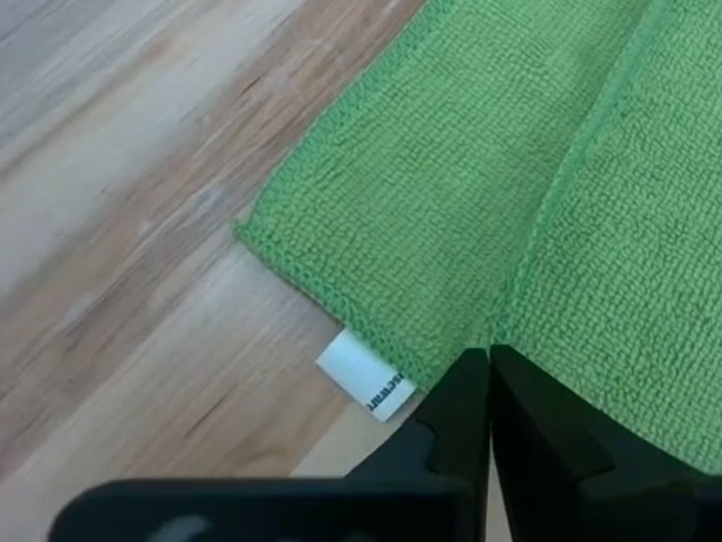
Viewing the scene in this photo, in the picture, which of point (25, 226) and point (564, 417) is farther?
point (25, 226)

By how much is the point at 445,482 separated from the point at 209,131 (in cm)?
11.9

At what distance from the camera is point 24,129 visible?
137mm

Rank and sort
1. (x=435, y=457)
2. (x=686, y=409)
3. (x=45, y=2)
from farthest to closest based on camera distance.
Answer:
1. (x=45, y=2)
2. (x=686, y=409)
3. (x=435, y=457)

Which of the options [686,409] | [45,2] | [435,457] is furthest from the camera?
[45,2]

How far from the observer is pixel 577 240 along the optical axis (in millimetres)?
126

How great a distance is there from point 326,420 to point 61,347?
0.194 ft

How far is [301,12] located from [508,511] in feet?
0.414

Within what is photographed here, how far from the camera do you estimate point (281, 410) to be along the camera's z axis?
12.1cm

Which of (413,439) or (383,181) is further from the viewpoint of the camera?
(383,181)

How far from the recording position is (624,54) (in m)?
0.137

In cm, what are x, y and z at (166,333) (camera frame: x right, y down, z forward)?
(-4.2, 1.4, 12.5)

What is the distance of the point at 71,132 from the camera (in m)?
0.136

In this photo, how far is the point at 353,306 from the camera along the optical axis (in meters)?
0.124

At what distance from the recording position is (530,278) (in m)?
0.124

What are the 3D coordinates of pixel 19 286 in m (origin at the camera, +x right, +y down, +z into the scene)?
(-0.074, 0.004, 0.128)

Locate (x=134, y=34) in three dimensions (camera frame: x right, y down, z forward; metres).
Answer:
(-0.055, -0.058, 0.142)

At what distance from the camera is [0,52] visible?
14.1 centimetres

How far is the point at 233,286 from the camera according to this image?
0.127m

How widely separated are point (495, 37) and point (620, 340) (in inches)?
3.30

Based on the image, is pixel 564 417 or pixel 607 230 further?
pixel 607 230

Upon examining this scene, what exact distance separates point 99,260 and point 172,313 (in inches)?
0.82
